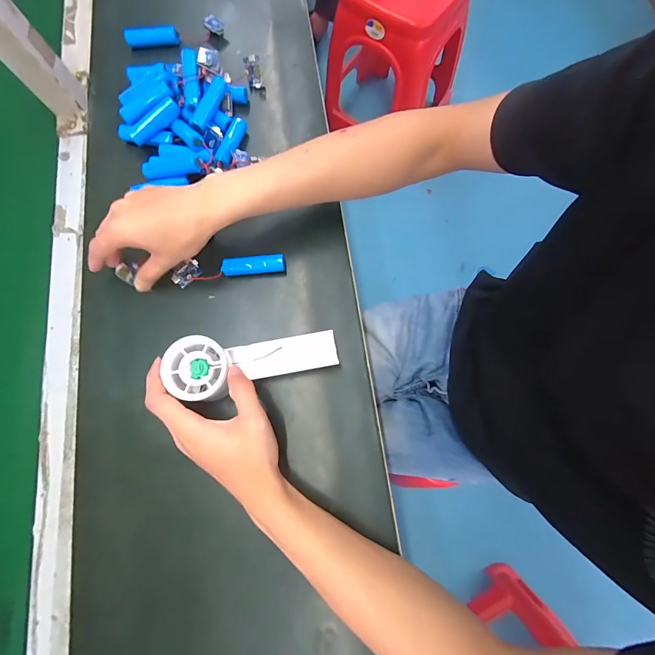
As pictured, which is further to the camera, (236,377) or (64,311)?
(64,311)

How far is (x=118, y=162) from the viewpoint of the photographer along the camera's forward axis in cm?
43.5

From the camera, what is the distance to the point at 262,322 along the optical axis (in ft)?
1.205

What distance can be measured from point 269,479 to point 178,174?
34.1cm

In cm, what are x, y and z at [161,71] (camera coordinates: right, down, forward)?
(-19.6, -30.1, 39.6)

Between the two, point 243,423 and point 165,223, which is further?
point 165,223

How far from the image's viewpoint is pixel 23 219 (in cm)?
81.4

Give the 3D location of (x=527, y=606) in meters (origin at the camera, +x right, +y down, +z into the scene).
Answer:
(0.487, 0.679, 0.815)

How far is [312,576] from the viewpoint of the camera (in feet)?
0.894

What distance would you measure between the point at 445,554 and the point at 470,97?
225.6cm

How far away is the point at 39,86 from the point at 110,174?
4.25 inches

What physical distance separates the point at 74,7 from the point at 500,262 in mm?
1161

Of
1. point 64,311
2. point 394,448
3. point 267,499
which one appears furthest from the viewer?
point 394,448

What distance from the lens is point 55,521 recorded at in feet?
1.051

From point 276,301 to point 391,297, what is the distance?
85.9cm

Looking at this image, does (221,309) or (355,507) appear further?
(221,309)

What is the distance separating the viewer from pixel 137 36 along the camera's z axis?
1.463 ft

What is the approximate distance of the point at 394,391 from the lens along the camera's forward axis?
1.658ft

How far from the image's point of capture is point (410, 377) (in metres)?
0.488

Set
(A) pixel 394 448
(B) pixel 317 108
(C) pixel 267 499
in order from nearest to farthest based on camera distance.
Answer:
(C) pixel 267 499
(B) pixel 317 108
(A) pixel 394 448

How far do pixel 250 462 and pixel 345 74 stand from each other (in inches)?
57.72

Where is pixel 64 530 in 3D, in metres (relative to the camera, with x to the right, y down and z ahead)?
(-0.251, 0.194, 0.321)

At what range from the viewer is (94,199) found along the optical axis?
411 mm
